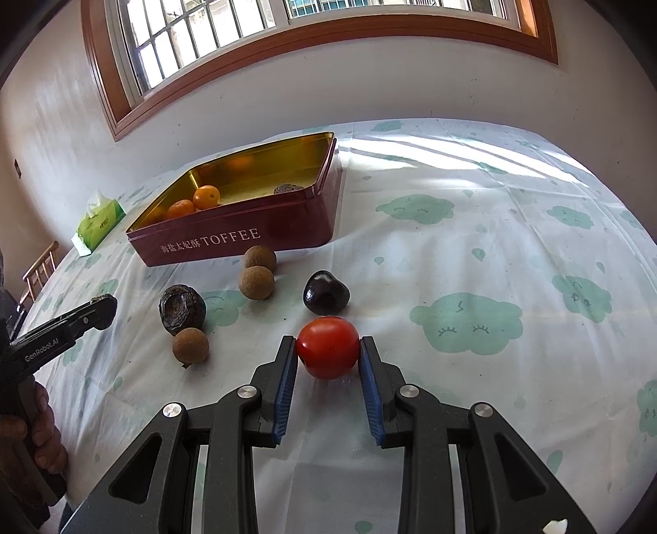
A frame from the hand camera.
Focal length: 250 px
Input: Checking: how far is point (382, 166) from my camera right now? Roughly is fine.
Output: Around 0.29 m.
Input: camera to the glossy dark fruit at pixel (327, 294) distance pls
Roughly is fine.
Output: Around 0.14 m.
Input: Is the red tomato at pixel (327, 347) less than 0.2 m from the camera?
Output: Yep.
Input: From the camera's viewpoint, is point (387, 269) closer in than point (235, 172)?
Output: Yep.
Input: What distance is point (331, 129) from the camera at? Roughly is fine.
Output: Around 0.46 m.
